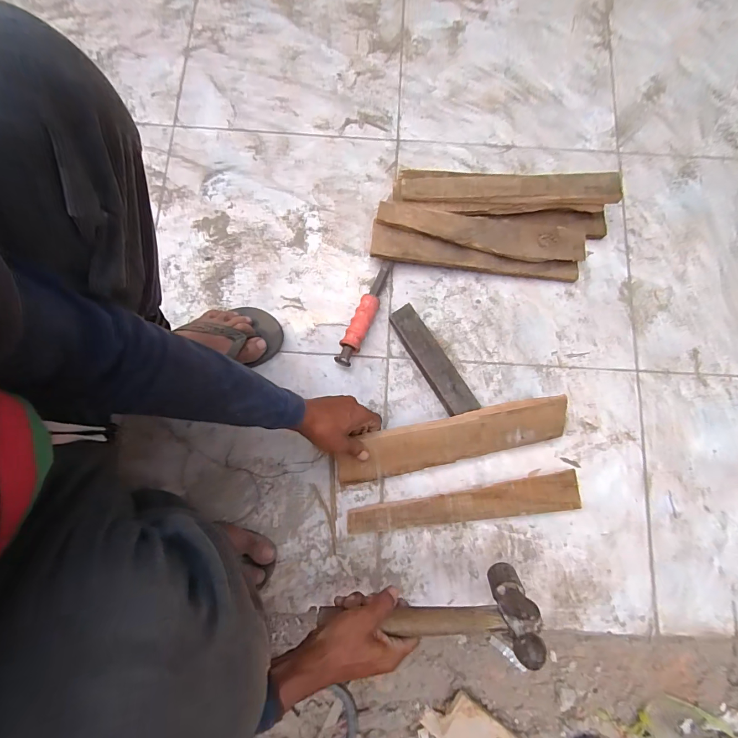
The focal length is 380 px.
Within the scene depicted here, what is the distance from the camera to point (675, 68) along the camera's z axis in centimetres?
74.1

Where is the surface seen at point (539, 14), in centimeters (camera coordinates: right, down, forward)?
(33.8, -70.2, 76.1)

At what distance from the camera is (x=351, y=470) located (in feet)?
1.816

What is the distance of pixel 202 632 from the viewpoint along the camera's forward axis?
194 mm

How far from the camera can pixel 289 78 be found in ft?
2.359

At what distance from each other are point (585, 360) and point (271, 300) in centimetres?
51.8

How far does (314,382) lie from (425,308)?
0.218 metres

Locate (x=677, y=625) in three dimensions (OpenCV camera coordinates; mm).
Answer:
(445, 370, 553)

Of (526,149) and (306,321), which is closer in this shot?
(306,321)

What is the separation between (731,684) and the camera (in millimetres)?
555

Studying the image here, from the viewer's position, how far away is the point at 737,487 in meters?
0.588

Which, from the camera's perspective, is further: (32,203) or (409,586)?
(409,586)

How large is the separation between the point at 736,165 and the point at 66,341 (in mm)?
1032

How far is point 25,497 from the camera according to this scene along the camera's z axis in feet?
0.860

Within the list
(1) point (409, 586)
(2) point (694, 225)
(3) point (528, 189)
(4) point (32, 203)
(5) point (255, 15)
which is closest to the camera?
(4) point (32, 203)

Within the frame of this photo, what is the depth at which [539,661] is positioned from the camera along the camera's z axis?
15.81 inches

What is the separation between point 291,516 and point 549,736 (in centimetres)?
49.8

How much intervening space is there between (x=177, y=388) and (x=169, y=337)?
0.150ft

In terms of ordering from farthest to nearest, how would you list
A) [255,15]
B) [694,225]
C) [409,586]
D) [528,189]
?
[255,15], [694,225], [528,189], [409,586]

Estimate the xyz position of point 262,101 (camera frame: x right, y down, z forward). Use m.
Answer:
(-0.195, -0.489, 0.702)

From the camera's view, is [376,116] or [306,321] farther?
[376,116]

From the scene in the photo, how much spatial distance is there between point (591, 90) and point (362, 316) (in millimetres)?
642

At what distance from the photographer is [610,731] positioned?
562 mm
